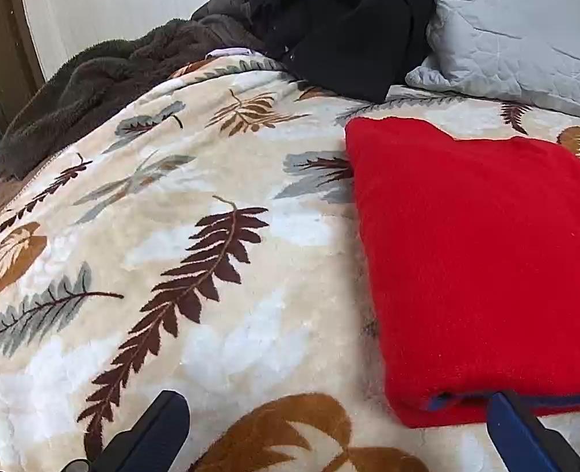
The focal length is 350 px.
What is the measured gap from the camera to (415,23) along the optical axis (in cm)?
43.4

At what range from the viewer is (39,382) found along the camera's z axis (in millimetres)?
183

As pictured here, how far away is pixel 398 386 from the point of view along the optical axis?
0.115 m

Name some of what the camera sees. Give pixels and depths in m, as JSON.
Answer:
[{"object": "grey pillow", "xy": [539, 29], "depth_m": 0.377}, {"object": "leaf-patterned blanket", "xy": [240, 316], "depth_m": 0.206}, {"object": "red garment", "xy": [504, 270], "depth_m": 0.132}, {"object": "brown fleece", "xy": [91, 80], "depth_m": 0.556}]

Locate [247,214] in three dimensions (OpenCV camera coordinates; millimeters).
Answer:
(-34, -17, 283)

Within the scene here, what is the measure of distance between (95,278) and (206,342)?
11.6 centimetres

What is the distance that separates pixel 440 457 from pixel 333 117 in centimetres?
39.1

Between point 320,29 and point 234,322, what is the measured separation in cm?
46.0

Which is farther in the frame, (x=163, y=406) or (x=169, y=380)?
(x=169, y=380)

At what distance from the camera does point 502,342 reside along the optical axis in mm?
107

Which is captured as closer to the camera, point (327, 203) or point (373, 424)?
point (373, 424)

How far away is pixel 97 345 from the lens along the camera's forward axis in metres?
0.202

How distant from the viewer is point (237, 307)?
212mm

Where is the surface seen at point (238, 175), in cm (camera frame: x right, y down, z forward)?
(-5.0, -5.8, 33.7)

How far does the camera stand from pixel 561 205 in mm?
171

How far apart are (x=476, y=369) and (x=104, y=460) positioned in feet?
0.380

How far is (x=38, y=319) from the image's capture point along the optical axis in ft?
0.736

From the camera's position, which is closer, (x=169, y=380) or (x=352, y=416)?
(x=352, y=416)
